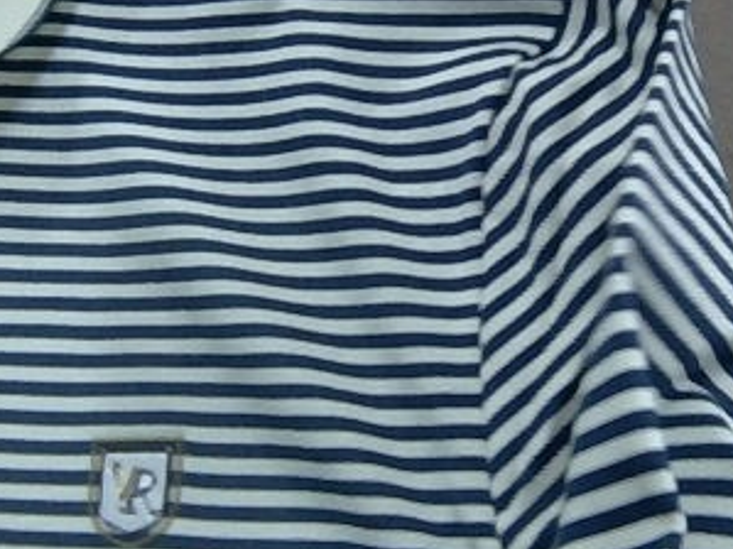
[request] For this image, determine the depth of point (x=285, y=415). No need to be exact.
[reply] 24cm.
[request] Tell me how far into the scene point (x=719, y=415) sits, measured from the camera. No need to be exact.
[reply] 20cm.
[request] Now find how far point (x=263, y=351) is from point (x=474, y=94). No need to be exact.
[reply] 7cm.
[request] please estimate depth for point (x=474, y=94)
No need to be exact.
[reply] 24cm.
